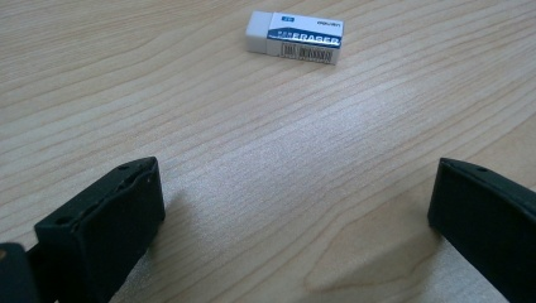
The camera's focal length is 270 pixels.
Q1. What is the distance between the camera and the white eraser?
A1. The white eraser sits about 4.7 inches away.

Q2. Give the true size of the white eraser along its longest axis.
A2. Around 1.6 inches, longest side.

Q3. Tell me if the white eraser would slide into a 1.2 inches opening without touching the sides. Return a boolean.
A3. true

